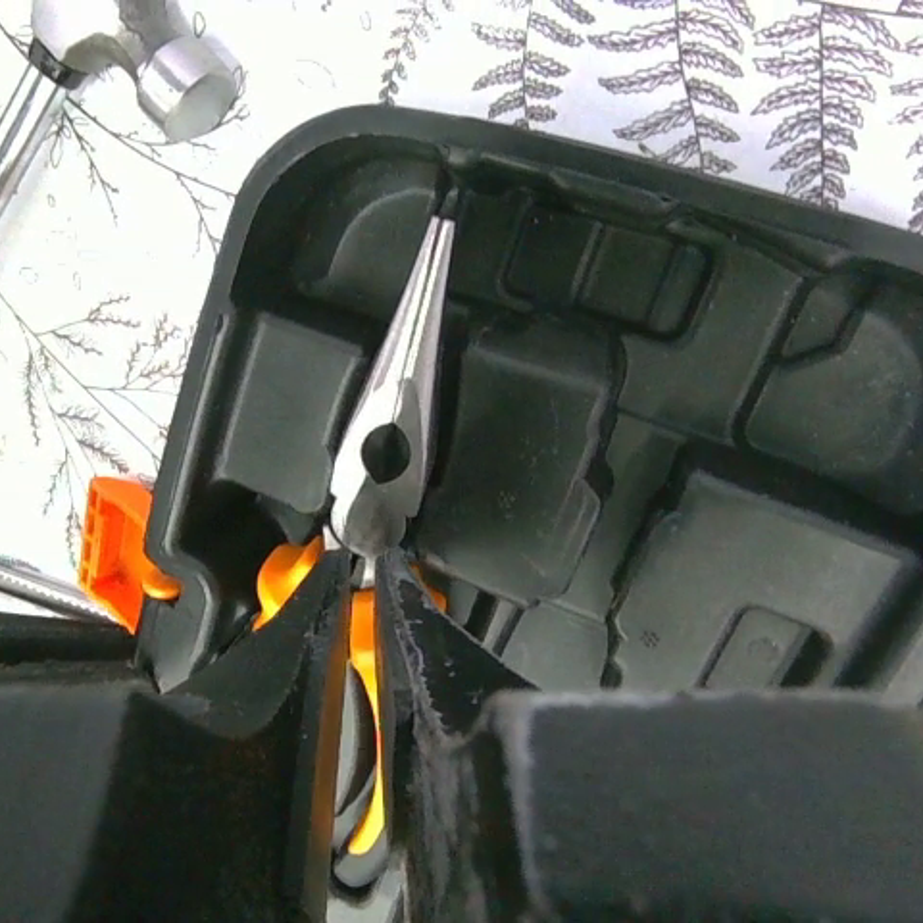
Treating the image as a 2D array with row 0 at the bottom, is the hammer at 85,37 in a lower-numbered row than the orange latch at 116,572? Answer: no
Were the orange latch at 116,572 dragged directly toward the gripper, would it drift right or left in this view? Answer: right
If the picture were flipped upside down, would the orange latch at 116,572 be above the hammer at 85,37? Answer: yes
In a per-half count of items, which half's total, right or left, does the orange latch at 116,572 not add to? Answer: right
